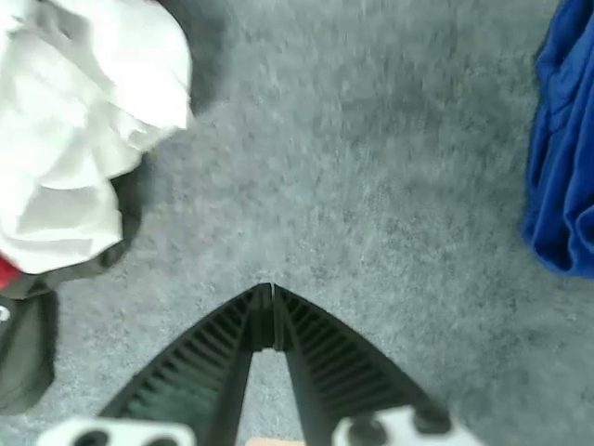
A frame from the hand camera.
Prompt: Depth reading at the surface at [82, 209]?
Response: 0.192 m

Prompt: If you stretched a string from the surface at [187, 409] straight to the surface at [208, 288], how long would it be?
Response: 0.172 m

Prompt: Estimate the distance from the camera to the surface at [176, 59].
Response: 0.180 m

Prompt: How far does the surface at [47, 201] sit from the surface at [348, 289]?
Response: 0.159 m

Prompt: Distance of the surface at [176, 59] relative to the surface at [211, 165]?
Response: 0.067 m

